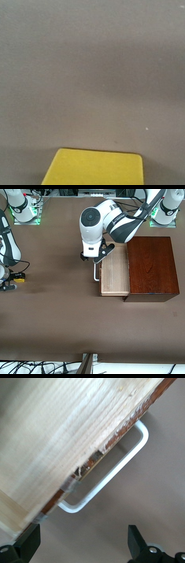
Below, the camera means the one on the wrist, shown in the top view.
(1) Where along the depth axis is pixel [50, 116], counting from the camera?
Options: 29.2 centimetres | 17.6 centimetres
Solution: 17.6 centimetres
(2) Which has the larger depth value, pixel [63, 141] or pixel [72, 183]?
Options: pixel [72, 183] | pixel [63, 141]
Solution: pixel [63, 141]
(3) What is the distance between the camera and pixel [138, 10]?
Options: 15.3 centimetres | 24.6 centimetres | 9.5 centimetres
Solution: 15.3 centimetres
(4) How far off is pixel [156, 120] from whoever took this picture?
Options: 16.9 centimetres | 11.5 centimetres
Solution: 16.9 centimetres
(5) Let me know the depth of pixel [13, 78].
Options: 17.2 centimetres | 6.9 centimetres | 10.8 centimetres
Solution: 17.2 centimetres
(6) Checking: how far is pixel [28, 91] from my camera right now?
Options: 25.9 centimetres | 11.5 centimetres | 17.3 centimetres
Solution: 17.3 centimetres
